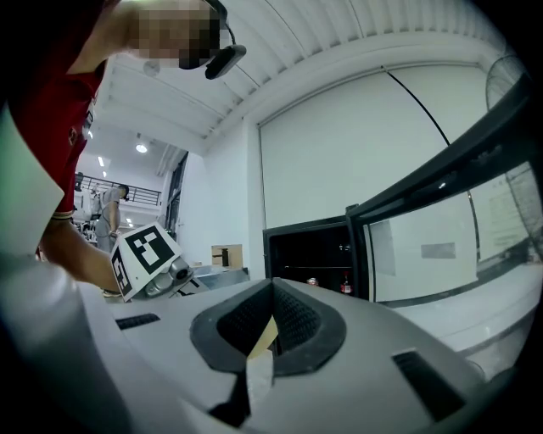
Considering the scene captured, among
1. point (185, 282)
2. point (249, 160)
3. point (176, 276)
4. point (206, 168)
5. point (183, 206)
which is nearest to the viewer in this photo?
point (176, 276)

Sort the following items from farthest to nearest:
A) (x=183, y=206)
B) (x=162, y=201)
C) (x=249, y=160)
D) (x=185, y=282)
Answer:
(x=162, y=201), (x=183, y=206), (x=249, y=160), (x=185, y=282)

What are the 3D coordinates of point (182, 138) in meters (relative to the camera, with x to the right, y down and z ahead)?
(-1.630, -1.390, 1.834)

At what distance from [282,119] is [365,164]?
47.47 inches

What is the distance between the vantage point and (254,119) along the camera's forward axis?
160.9 centimetres

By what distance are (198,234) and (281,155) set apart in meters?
1.694

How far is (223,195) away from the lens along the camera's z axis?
1557mm

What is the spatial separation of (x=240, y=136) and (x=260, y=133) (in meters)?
0.295

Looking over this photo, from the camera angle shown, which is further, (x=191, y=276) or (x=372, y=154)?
(x=372, y=154)

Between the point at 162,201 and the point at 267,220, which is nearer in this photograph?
the point at 267,220

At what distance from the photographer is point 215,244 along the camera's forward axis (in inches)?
59.56

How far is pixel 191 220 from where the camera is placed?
2.107 metres

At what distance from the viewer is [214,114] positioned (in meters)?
1.683

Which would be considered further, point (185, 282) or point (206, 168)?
point (206, 168)

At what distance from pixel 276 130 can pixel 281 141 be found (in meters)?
0.238

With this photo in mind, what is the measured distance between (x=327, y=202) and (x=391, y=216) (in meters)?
0.854

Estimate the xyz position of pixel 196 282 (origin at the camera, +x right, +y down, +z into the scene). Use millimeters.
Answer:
(-126, 111, 178)

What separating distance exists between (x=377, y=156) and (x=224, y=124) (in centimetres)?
216.7

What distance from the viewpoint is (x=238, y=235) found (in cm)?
127.7

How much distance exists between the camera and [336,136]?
39.79 inches

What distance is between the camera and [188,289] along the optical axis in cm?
15.8

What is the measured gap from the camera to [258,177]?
145.2 cm

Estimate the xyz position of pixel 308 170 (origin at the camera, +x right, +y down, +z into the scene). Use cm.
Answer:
(33.5, -41.9, 114.8)
